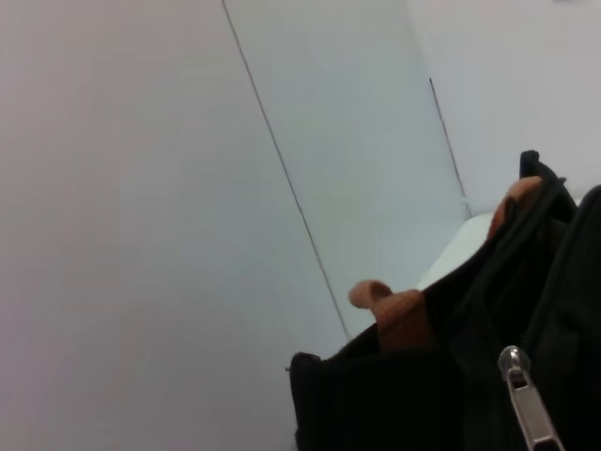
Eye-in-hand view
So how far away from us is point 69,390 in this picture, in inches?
13.7
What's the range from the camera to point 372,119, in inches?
27.0
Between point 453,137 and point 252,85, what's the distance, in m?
0.418
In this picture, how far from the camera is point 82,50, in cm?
38.5
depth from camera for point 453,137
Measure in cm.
83.8
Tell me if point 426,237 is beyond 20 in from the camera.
yep
